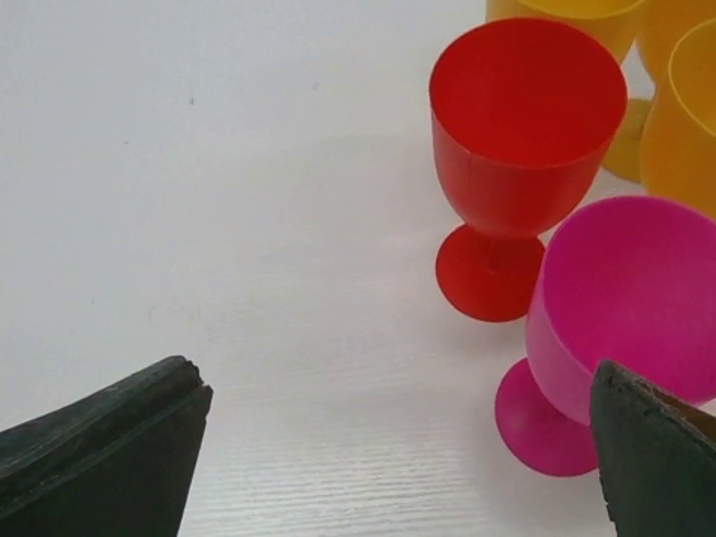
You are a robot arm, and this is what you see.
How far off are the gripper fingertips from the red cup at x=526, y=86?
20.1 cm
